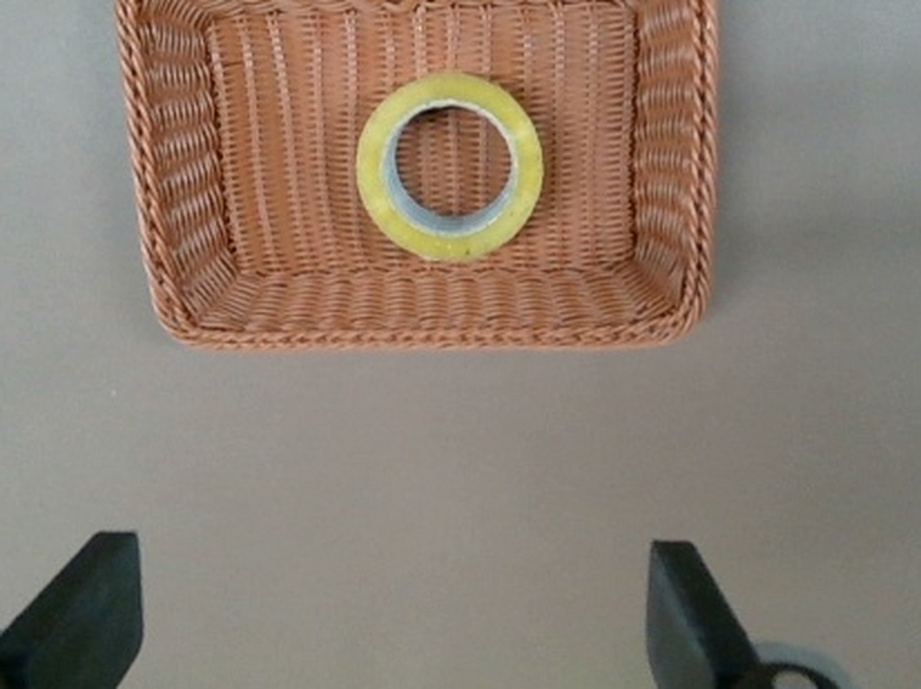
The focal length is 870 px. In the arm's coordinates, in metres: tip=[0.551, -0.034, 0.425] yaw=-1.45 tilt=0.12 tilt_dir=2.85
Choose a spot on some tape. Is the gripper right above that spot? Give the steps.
Tape: pixel (422, 230)
Where the gripper would land: (463, 243)
Gap right in the picture ~ -0.024 m
Gap up in the picture ~ 0.008 m
Picture right, in the arm's axes = (cos(yaw), sin(yaw)) = (cos(-1.45), sin(-1.45)) = (0.121, -0.993)
Picture up, in the arm's axes = (-sin(yaw), cos(yaw)) = (0.993, 0.121)
Move = gap right * picture right + gap up * picture up = -0.024 * (0.121, -0.993) + 0.008 * (0.993, 0.121) = (0.005, 0.025) m
New position = tip + move = (0.551, -0.034) + (0.005, 0.025) = (0.556, -0.009) m
Length of the move = sqrt(0.005**2 + 0.025**2) = 0.025 m
Lined up (within 0.02 m)? 0.025 >= 0.02, so no
